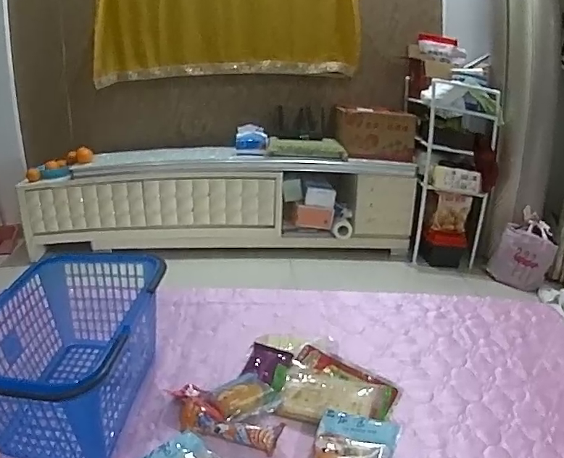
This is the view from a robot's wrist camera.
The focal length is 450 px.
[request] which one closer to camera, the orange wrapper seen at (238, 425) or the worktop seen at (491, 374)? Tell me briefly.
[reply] That's the orange wrapper.
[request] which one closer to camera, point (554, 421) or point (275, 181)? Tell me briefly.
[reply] That's point (554, 421).
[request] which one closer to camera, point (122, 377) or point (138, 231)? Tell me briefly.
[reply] That's point (122, 377).
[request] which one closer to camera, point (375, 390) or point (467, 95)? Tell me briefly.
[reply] That's point (375, 390).
